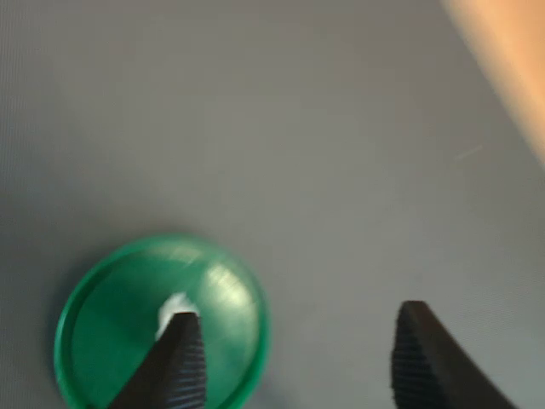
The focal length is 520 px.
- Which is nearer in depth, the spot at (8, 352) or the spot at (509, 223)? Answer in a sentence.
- The closer one is the spot at (8, 352).
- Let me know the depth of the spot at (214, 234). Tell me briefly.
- Somewhere near 23.1 cm.
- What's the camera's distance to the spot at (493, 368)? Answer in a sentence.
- I'd estimate 28.7 cm.
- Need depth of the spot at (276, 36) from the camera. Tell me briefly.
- 22.9 cm, roughly.
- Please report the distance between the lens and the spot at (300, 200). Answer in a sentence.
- It's 24.2 cm away.
